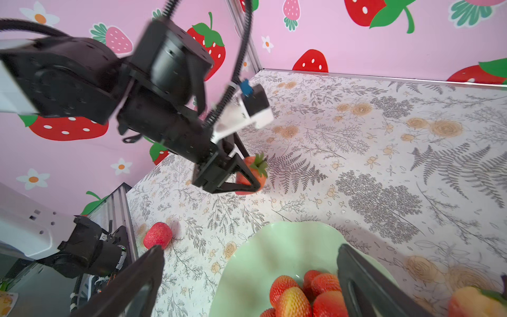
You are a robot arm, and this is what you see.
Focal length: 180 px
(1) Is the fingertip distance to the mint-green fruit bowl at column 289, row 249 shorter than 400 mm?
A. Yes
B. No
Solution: A. Yes
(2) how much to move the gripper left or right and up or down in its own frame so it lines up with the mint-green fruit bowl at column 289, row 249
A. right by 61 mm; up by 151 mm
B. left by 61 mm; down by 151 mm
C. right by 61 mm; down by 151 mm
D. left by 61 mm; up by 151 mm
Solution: C. right by 61 mm; down by 151 mm
